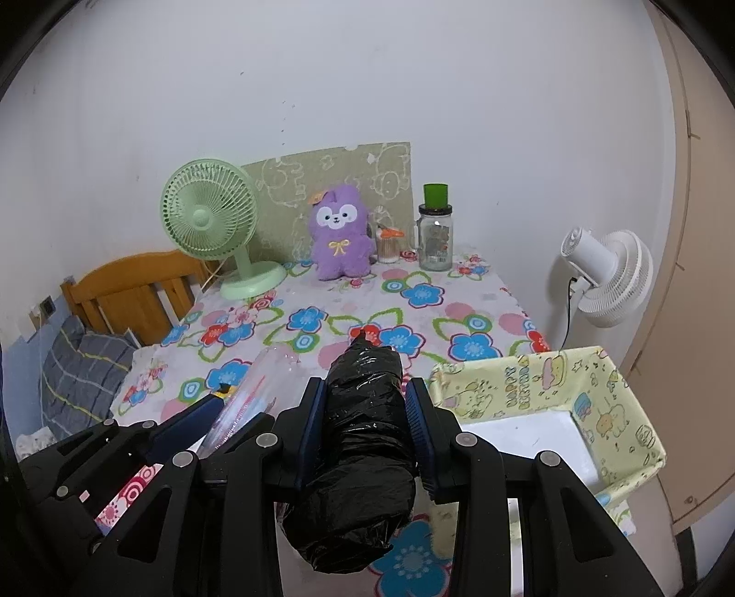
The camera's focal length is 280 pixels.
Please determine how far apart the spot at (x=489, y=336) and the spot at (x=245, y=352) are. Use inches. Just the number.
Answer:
15.7
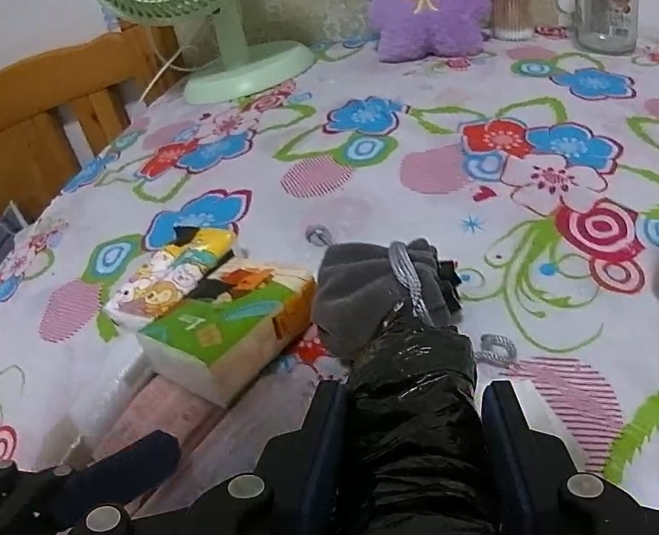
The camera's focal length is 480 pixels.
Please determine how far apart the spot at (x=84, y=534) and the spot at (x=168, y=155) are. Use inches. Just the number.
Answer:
16.6
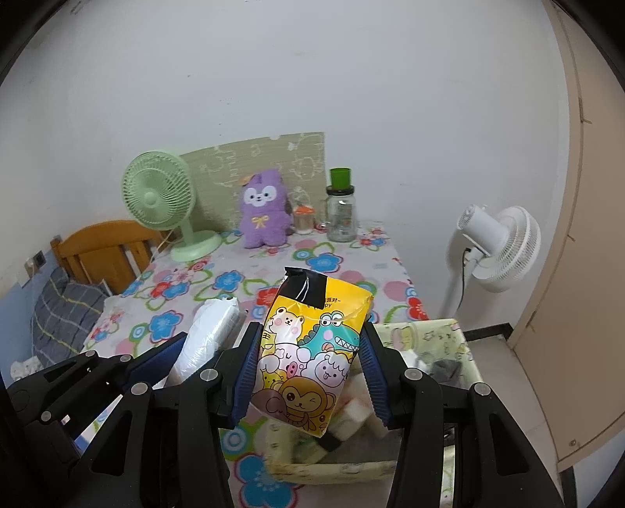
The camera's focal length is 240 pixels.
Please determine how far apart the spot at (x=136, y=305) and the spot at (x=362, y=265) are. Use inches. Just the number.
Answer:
21.6
